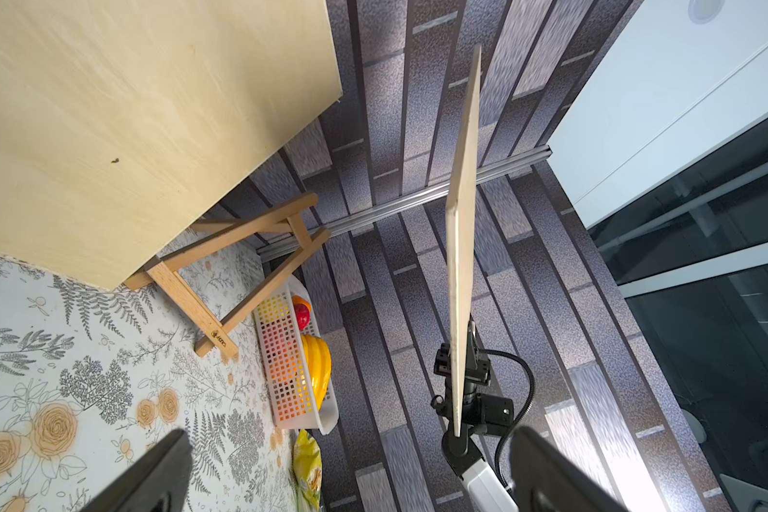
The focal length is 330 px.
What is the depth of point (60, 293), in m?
0.31
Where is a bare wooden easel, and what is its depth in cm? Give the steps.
Location: (282, 218)
Edges: (186, 314), (300, 195)
Size in pixels = sqrt((300 - 186)^2 + (314 - 195)^2) = 165 px
Actual size: about 21.9 cm
Distance from the camera = focal length * actual size / size in pixels = 330 * 21.9 / 165 = 43.8 cm
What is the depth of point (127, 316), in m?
0.39
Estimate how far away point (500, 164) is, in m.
1.00
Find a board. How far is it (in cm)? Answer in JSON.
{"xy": [88, 97], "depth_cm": 19.6}
